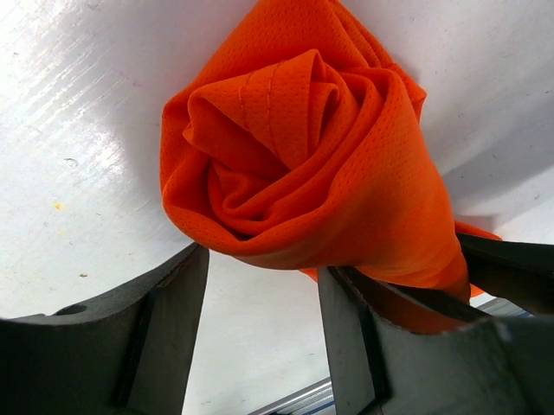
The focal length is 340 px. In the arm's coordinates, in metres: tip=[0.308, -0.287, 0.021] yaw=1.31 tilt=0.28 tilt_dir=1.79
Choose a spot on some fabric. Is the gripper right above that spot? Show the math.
Fabric: pixel (299, 168)
Going straight down, the gripper lands at: (256, 229)
Offset right in the picture ≈ 0.005 m
Offset up in the picture ≈ 0.061 m
Picture right, in the arm's axes = (cos(yaw), sin(yaw)) = (cos(1.31), sin(1.31)) = (0.258, 0.966)
Picture up, in the arm's axes = (-sin(yaw), cos(yaw)) = (-0.966, 0.258)
Move = offset right × picture right + offset up × picture up = 0.005 × (0.258, 0.966) + 0.061 × (-0.966, 0.258) = (-0.058, 0.021) m
New position = tip + move = (0.308, -0.287) + (-0.058, 0.021) = (0.250, -0.266) m
Length of the move = √((-0.058)² + 0.021²) = 0.062 m
Lined up (within 0.02 m)? 0.062 ≥ 0.02, so no
